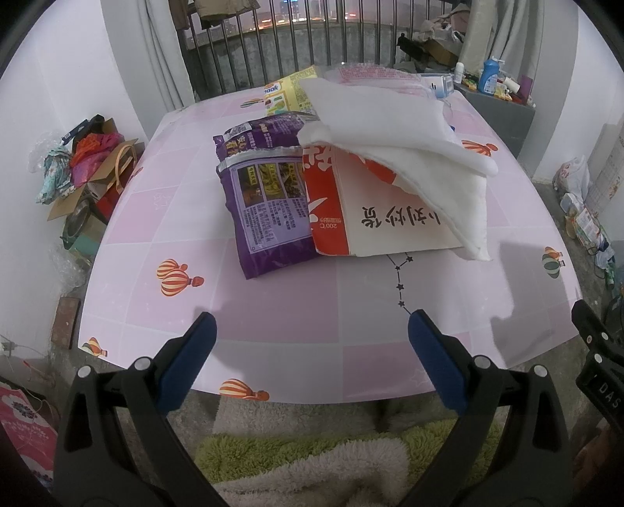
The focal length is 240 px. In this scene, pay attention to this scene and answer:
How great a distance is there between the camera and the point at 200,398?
13.6 cm

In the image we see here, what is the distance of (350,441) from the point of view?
4.39 inches

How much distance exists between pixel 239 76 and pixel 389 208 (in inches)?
93.93

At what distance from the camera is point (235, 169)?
7.08 inches

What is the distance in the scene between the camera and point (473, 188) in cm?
15.2

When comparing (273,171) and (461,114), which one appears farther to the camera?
(461,114)

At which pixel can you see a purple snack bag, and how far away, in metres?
(269, 211), 0.176 metres

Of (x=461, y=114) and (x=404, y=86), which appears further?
(x=461, y=114)

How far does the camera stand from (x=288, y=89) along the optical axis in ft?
0.891

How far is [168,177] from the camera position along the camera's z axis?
11.32 inches

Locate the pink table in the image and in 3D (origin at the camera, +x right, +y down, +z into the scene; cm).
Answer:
(273, 312), at (-3.0, 4.7, 17.0)

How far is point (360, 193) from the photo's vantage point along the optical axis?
194 mm

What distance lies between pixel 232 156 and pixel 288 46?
2206 millimetres

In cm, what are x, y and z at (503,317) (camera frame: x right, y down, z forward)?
(15.6, 5.7, 14.6)

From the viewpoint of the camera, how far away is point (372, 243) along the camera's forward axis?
18.1cm

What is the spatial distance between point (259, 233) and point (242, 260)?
26 millimetres

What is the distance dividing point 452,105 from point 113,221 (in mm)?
645

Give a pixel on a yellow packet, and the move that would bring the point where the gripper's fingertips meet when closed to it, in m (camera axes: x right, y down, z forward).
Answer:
[288,92], offset (-0.034, -0.246, 0.142)

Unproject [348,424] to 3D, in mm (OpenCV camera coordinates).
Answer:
(21, 111, 120)

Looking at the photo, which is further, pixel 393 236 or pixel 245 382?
pixel 393 236
